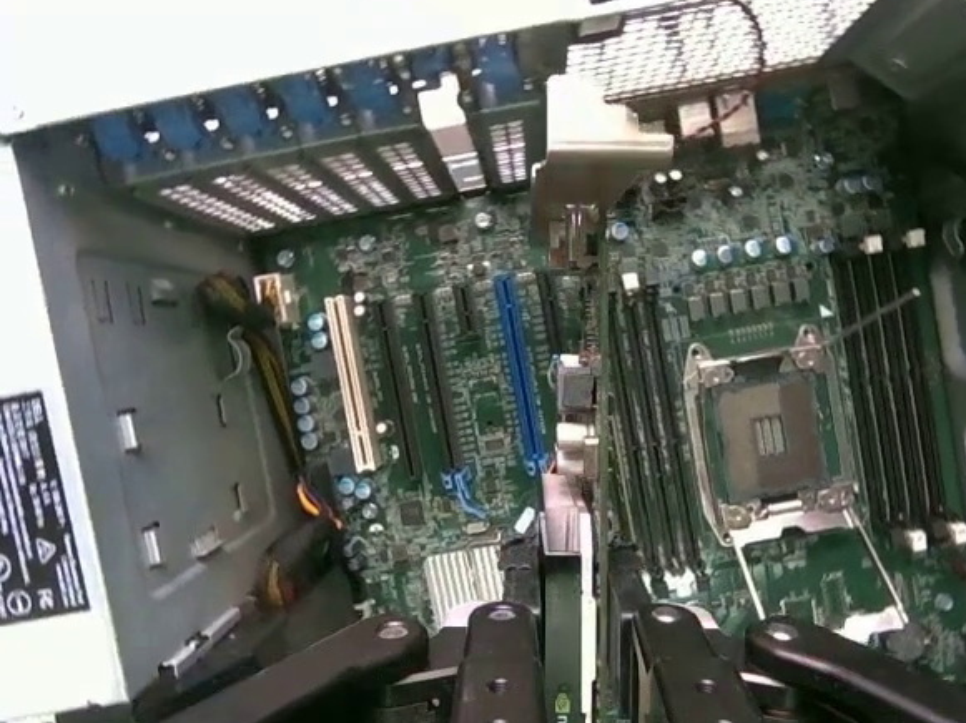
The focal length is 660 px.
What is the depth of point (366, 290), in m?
0.324
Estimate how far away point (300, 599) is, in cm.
26.5
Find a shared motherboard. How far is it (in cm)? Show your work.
Position in the image: (782, 476)
Endpoints: (317, 467), (941, 377)
Size in pixels = √((941 - 317)² + (467 - 377)²) = 630 px
Physical size ≈ 31.1 cm
Depth = focal length × physical size / size in pixels = 660 × 31.1 / 630 = 32.6 cm
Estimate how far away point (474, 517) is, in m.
0.327
